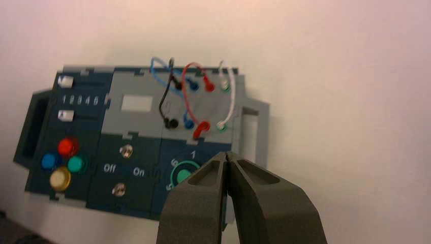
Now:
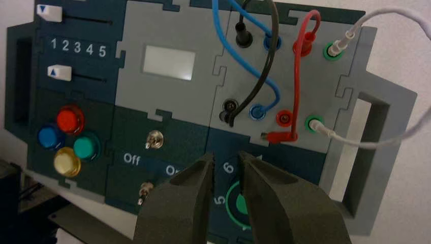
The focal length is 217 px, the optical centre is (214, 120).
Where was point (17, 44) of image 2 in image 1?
[38, 102]
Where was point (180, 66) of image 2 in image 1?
[143, 104]
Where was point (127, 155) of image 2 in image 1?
[107, 165]
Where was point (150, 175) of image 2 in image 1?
[121, 176]
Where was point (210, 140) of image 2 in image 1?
[162, 146]
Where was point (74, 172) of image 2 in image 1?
[65, 184]
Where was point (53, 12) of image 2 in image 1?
[67, 80]
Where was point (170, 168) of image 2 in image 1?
[136, 169]
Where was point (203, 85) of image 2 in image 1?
[157, 113]
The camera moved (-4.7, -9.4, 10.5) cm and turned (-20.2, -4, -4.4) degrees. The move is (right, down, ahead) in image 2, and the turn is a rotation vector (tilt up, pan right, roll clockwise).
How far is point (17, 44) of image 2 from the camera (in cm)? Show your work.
Same point in image 1: (38, 102)
Lens distortion: small
With the camera's turn undone = (38, 102) rotated by (20.2, 4, 4.4) degrees = (50, 8)
Parallax in y = 8 − 44 = -36 px
Pixels from centre = 8 − 120 = -112 px
Depth = (focal length × move down − pixels from centre × move ahead) ÷ parallax = (217 × (-9.4) − (-112) × 10.5) ÷ (-36) = (-2039.8 − (-1176)) ÷ (-36) = -863.8 ÷ (-36) = 24.0 cm
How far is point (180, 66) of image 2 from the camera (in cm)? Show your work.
Same point in image 1: (143, 104)
Lens distortion: small
With the camera's turn undone = (143, 104) rotated by (20.2, 4, 4.4) degrees = (158, 17)
Parallax in y = 17 − 66 = -49 px
Pixels from centre = 17 − 120 = -103 px
Depth = (focal length × move down − pixels from centre × move ahead) ÷ parallax = (217 × (-9.4) − (-103) × 10.5) ÷ (-49) = (-2039.8 − (-1081.5)) ÷ (-49) = -958.3 ÷ (-49) = 19.6 cm
